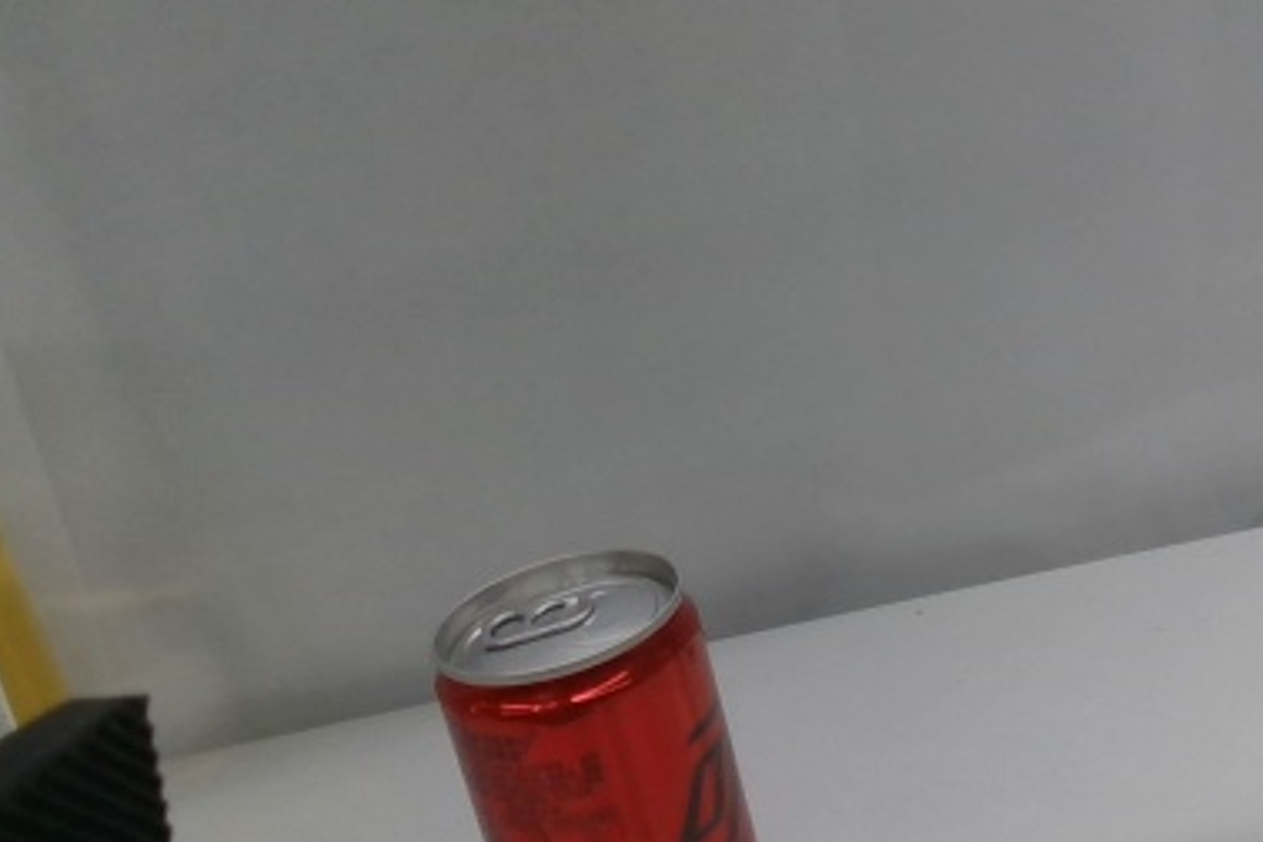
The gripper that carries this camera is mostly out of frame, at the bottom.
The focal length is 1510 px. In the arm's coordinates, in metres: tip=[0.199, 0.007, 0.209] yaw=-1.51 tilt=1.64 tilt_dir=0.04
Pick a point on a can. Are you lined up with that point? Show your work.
Can: at (576, 663)
Where the gripper would land if it went straight down: below the picture
Error right in the picture ≈ -0.051 m
Error up in the picture ≈ 0.162 m
Picture right, in the arm's axes = (cos(yaw), sin(yaw)) = (cos(-1.51), sin(-1.51)) = (0.061, -0.998)
Picture up, in the arm's axes = (-sin(yaw), cos(yaw)) = (0.998, 0.061)
Move = error right × picture right + error up × picture up = -0.051 × (0.061, -0.998) + 0.162 × (0.998, 0.061) = (0.159, 0.061) m
New position = tip + move = (0.199, 0.007) + (0.159, 0.061) = (0.358, 0.068) m
Distance to move = √(0.159² + 0.061²) = 0.170 m
Lined up (within 0.02 m)? 0.170 ≥ 0.02, so no
